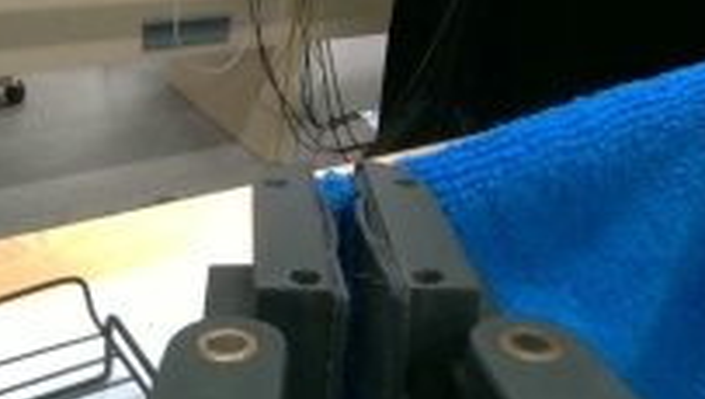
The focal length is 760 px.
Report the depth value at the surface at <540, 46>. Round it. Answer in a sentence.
In camera coordinates, the surface at <540, 46> has a depth of 167cm.

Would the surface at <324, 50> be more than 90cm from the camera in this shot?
Yes.

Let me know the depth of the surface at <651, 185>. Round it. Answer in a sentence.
From the lens, the surface at <651, 185> is about 16cm away.

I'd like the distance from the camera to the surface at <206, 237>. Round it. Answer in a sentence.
In this image, the depth of the surface at <206, 237> is roughly 54cm.

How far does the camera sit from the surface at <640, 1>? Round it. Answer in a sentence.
The surface at <640, 1> is at a depth of 148cm.

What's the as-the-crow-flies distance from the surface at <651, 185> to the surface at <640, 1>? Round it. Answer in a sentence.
The distance from the surface at <651, 185> to the surface at <640, 1> is 145cm.

